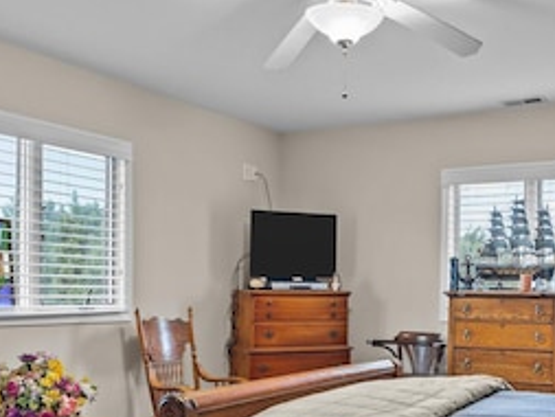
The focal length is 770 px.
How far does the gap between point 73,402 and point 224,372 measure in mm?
1919

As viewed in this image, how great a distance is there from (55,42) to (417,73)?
6.55ft

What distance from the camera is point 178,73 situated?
4.86 meters

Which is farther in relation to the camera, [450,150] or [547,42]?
[450,150]

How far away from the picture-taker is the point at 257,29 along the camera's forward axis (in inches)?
156

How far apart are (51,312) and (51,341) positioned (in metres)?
0.16

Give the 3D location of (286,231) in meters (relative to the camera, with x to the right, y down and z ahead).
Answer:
(0.08, 0.18, 5.78)

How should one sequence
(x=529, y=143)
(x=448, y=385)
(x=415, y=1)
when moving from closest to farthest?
(x=448, y=385), (x=415, y=1), (x=529, y=143)

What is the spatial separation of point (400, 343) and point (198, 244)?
1.59 metres

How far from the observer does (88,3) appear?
3758 mm

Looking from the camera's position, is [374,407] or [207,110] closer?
[374,407]

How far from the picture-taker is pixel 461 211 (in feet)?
18.3

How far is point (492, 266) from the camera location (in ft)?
16.0

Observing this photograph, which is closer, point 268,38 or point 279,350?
point 268,38

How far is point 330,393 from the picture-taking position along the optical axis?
256cm

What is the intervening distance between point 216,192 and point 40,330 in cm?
176

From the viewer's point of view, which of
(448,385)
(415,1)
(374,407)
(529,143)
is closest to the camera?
(374,407)

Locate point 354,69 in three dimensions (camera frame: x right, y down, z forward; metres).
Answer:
(0.46, -0.80, 4.57)

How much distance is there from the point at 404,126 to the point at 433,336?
5.35ft

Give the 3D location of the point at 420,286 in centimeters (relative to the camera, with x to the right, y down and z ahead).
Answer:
(108, 59, 569)

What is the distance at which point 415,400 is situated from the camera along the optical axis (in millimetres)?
2456

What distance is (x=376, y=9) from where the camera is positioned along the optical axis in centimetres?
300

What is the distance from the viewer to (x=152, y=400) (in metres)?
4.95
